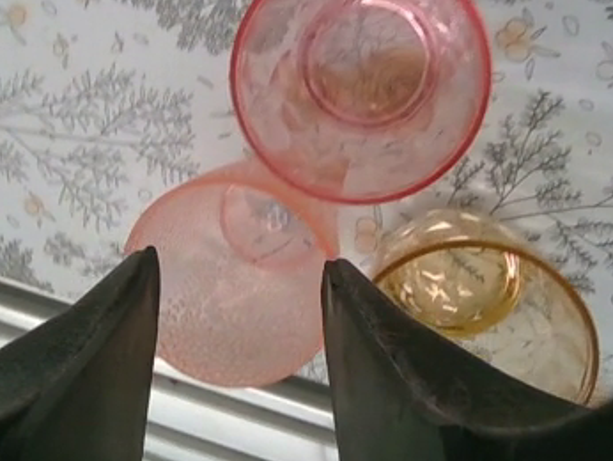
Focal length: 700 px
If a divider is placed between the amber tumbler near (484,302) and the red-pink tumbler near (360,77), on which side of it in the image does the amber tumbler near (484,302) end up, left or right?
A. right B. left
A.
To nest the red-pink tumbler near (360,77) onto the pale pink tumbler near (209,273), which horizontal direction must the red-pink tumbler near (360,77) move as the camera sees it: left or right?
A. left B. right
A.
Which of the image's two halves, left or right, should you print if you want the amber tumbler near (484,302) out of the print?
A. left B. right
A.
